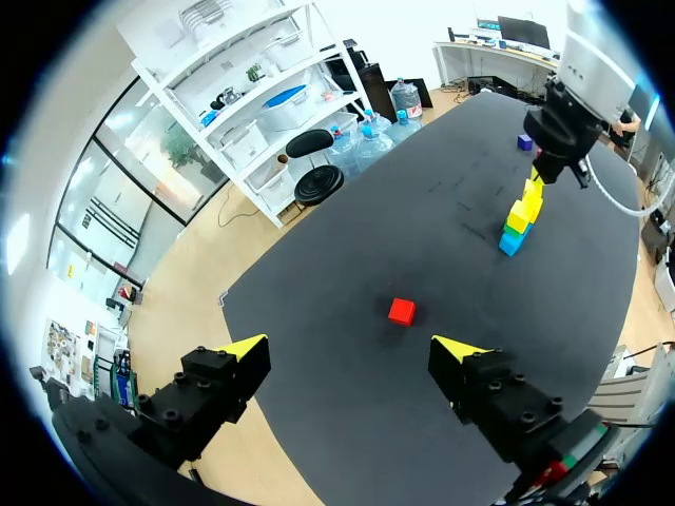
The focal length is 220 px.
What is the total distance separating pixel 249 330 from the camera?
1.369 feet

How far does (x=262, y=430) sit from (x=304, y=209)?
5.443ft

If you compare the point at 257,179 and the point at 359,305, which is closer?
the point at 359,305

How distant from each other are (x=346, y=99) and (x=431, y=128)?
3.827ft

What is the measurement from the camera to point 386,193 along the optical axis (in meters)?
0.461

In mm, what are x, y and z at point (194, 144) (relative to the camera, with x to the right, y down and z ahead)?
(-2028, -1492, 2133)

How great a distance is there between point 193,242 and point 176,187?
0.928m

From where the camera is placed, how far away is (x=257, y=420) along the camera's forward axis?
1039 mm

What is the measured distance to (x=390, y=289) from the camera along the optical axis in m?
0.354

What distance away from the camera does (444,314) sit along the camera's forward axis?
0.301 meters

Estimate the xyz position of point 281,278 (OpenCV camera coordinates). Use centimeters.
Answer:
(-14.1, 4.4, 45.2)

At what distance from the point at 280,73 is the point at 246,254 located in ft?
4.782

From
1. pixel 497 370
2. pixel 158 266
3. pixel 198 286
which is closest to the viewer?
pixel 497 370

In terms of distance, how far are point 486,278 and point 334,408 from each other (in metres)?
0.311

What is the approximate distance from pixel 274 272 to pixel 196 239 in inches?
100.27

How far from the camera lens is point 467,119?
0.503 metres

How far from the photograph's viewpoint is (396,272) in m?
0.366

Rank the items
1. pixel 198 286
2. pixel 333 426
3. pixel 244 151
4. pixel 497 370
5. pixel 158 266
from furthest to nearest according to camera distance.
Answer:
1. pixel 158 266
2. pixel 198 286
3. pixel 244 151
4. pixel 333 426
5. pixel 497 370

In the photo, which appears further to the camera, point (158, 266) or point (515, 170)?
point (158, 266)

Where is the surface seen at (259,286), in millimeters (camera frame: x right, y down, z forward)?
(-196, 63, 465)

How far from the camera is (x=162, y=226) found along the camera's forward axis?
8.021 feet

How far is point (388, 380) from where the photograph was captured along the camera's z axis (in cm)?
28.4
